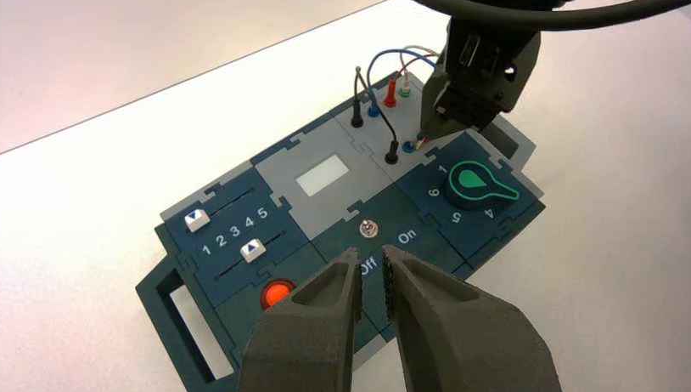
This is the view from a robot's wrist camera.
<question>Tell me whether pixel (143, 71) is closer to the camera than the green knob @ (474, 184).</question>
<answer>no</answer>
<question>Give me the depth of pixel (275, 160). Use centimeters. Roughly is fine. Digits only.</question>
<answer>37</answer>
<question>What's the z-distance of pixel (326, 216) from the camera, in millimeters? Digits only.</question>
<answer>345</answer>
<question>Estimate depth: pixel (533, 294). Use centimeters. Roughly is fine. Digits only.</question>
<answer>37</answer>
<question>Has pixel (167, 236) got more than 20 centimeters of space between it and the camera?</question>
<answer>yes</answer>
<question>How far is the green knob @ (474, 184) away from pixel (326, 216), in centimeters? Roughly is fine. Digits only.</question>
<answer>14</answer>
